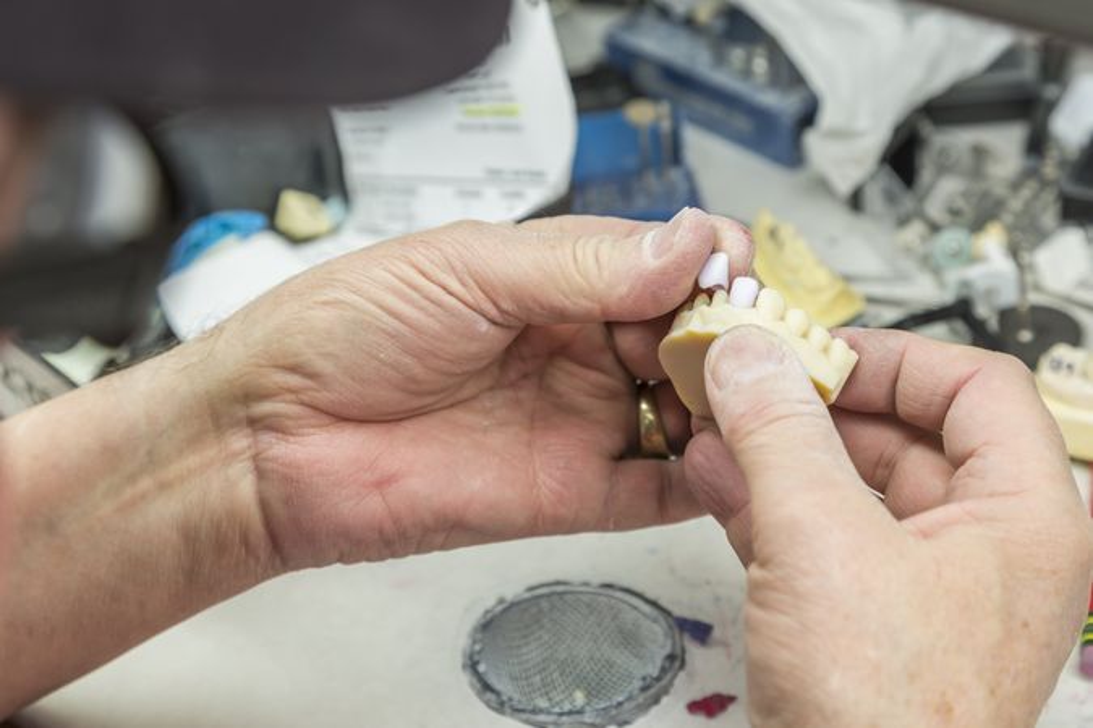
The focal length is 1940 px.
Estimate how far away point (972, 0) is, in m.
0.495
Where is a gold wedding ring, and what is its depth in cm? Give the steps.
Location: (651, 424)
Endpoints: (643, 382), (656, 457)
Size in the image = sqrt((656 - 643)^2 + (457 - 382)^2) = 76 px
Real size: about 2.0 cm
Distance = focal length * real size / size in the image = 1940 * 2.0 / 76 = 51.1 cm
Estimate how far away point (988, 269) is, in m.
0.623
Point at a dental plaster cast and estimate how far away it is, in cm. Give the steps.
Location: (747, 313)
Endpoints: (671, 329), (857, 355)
Size in the image = sqrt((857 - 671)^2 + (355 - 329)^2) = 188 px
Real size: about 4.6 cm
Distance = focal length * real size / size in the image = 1940 * 4.6 / 188 = 47.5 cm
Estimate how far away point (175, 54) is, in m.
0.283
